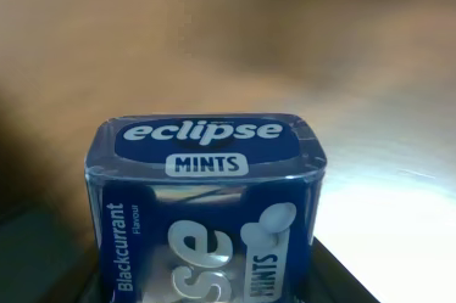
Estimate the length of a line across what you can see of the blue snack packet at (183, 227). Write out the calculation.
Real size ≈ 3.8 cm
Edges: (95, 227), (312, 227)
Size in pixels = 312 - 95 = 217 px
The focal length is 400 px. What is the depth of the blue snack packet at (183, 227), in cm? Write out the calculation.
Distance = focal length * real size / size in pixels = 400 * 3.8 / 217 = 7.0 cm
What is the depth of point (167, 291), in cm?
7.4
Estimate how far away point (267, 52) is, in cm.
17.3
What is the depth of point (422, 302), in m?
0.17
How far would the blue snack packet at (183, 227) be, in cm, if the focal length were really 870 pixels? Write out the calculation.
Distance = focal length * real size / size in pixels = 870 * 3.8 / 217 = 15.2 cm
